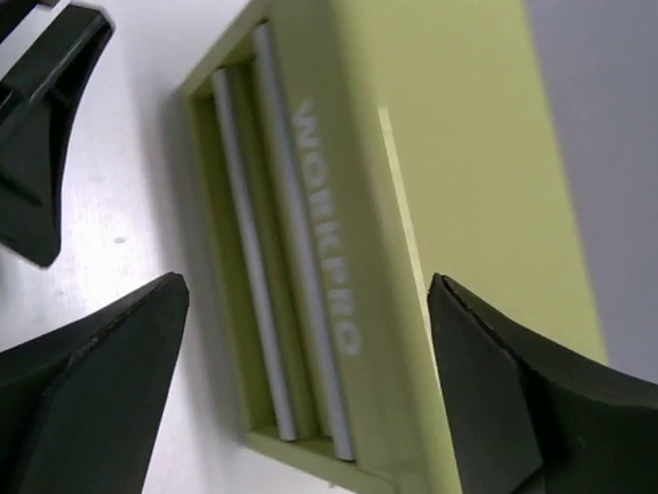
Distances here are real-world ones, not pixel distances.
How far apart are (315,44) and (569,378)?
0.21 m

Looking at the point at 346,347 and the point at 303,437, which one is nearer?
the point at 346,347

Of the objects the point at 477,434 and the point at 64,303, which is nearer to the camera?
the point at 477,434

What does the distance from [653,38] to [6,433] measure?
489 mm

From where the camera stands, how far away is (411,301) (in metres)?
0.23

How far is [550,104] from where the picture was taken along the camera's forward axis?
48.4 centimetres

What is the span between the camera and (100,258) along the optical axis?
349 millimetres

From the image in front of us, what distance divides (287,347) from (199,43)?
9.89 inches

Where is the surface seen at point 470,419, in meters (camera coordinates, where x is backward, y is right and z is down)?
(-0.112, 0.030, 0.037)

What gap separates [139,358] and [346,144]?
0.15m

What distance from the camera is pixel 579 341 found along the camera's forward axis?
0.28 meters

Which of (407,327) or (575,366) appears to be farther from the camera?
(407,327)

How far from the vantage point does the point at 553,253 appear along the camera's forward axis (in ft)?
0.93

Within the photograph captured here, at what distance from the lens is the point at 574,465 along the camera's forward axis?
6.6 cm

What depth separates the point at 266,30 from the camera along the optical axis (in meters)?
0.28

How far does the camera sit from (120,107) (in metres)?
0.37

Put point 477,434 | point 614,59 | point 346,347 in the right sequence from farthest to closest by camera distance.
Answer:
1. point 614,59
2. point 346,347
3. point 477,434

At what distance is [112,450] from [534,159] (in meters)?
0.26

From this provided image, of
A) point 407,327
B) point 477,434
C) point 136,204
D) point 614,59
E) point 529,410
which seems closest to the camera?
point 529,410

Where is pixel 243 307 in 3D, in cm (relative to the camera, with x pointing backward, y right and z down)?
(-38.0, -6.2, 4.4)

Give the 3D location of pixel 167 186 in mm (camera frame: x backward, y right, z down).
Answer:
(-381, -118, -45)

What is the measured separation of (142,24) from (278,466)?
0.35 m

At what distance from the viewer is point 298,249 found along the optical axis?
285 millimetres
